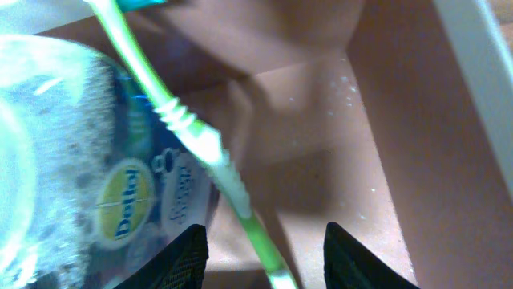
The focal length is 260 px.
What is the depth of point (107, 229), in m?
0.064
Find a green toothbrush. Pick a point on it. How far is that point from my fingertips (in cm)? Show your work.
Where the fingertips would meet: pixel (256, 237), depth ≈ 9.5 cm
Green toothbrush: pixel (198, 136), depth ≈ 8.4 cm
Ahead = object depth − fingertip depth = 8.4 − 9.5 = -1.1 cm
Right of the fingertips ≈ -1.9 cm
Down from the fingertips ≈ -3.7 cm
Distance = √(ahead² + right² + down²) = √((-1.1)² + (-1.9)² + (-3.7)²) = 4.3 cm
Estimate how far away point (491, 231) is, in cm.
7.0
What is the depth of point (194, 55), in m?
0.125
